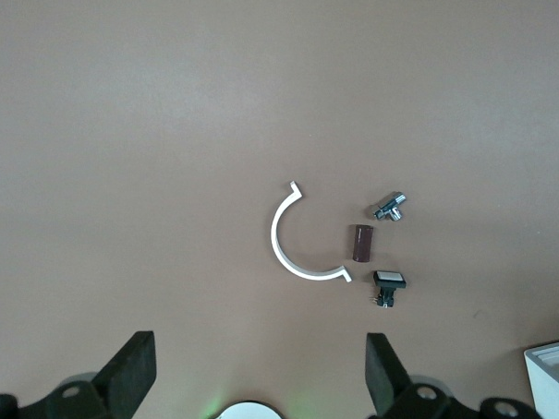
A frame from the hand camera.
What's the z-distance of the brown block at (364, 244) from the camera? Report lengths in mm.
605 mm.
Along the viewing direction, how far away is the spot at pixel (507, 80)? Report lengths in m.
0.569 m.
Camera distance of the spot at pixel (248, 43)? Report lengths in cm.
58.3 cm.
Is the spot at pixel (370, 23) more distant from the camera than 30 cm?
Yes.
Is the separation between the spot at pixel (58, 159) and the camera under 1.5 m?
Yes.
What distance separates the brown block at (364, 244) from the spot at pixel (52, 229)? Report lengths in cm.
56.6 cm.
